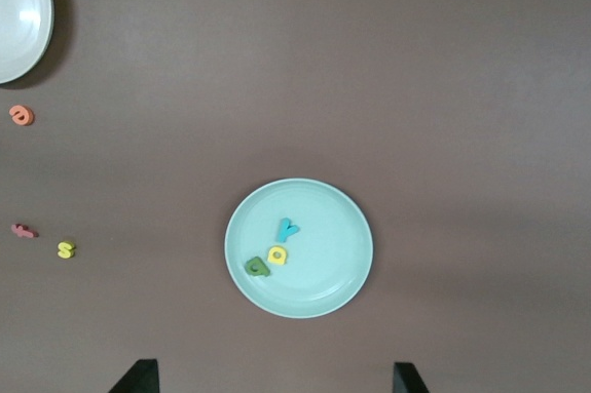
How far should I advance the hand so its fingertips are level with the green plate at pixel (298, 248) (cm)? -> 39.0 centimetres
